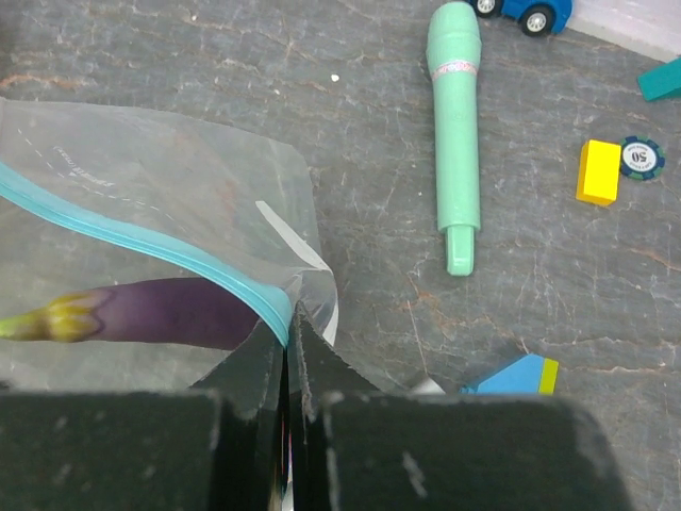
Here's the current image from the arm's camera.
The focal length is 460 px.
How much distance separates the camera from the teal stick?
379mm
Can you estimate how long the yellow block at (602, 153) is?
54mm
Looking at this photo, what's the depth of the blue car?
409mm
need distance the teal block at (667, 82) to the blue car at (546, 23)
111mm
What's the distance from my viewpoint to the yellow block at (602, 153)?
373mm
